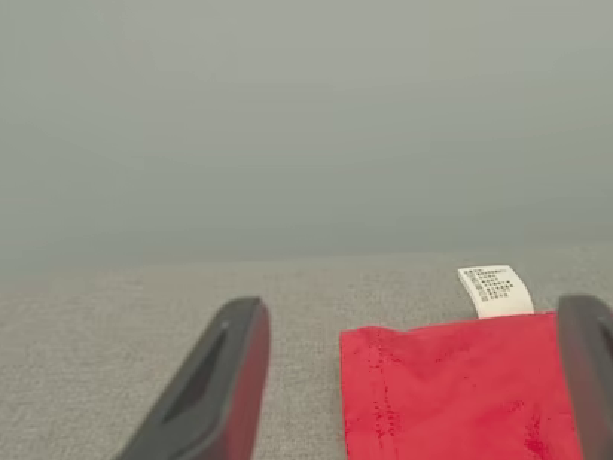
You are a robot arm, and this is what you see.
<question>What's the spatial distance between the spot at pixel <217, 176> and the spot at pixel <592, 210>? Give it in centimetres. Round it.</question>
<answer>36 cm</answer>
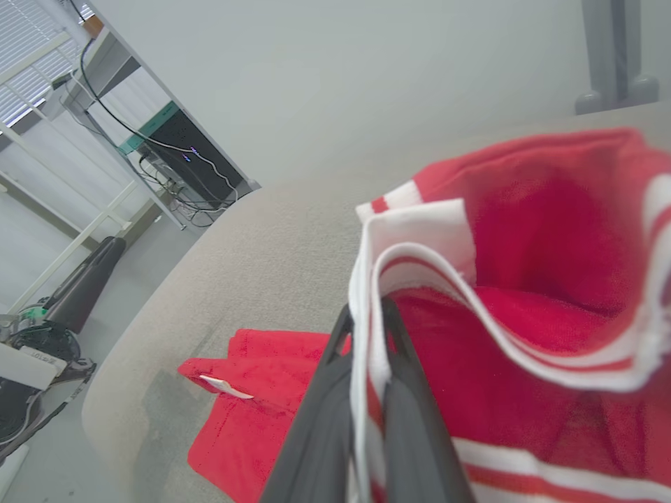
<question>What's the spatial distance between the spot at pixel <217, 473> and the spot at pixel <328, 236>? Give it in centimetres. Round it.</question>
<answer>25 cm</answer>
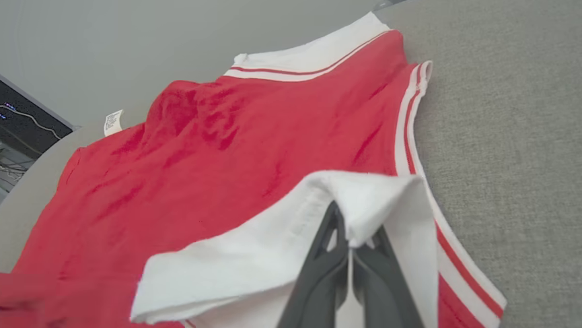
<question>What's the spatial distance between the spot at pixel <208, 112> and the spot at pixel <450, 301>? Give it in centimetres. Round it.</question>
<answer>23 cm</answer>
